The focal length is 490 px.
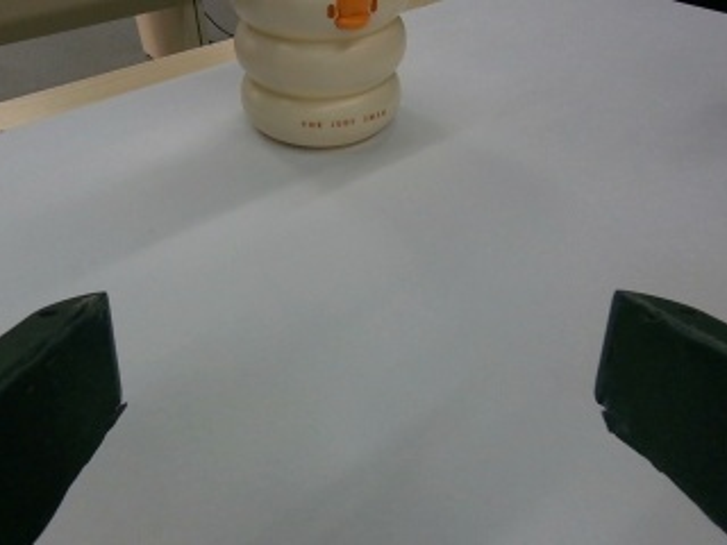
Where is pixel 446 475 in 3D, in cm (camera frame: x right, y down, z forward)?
(2.8, 7.0, 17.2)

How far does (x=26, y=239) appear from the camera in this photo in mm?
241

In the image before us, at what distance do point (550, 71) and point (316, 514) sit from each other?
0.377m

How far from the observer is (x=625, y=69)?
41.1 centimetres

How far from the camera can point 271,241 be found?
0.250 m

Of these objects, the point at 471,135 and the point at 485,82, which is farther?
the point at 485,82

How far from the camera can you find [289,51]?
26.3cm

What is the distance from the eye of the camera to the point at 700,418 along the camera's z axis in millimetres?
76

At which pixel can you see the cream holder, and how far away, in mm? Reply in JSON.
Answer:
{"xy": [321, 94], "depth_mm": 276}

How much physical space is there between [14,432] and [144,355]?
0.147 meters

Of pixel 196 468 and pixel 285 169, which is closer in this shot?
pixel 196 468

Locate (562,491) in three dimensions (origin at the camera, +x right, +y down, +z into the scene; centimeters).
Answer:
(6.6, 7.4, 17.1)

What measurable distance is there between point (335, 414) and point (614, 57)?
39.7 centimetres

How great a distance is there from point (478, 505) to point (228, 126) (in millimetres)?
272

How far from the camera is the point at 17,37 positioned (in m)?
1.272

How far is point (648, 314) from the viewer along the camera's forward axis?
8.4cm

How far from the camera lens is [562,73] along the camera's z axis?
40.1 centimetres

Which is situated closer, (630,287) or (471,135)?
(630,287)
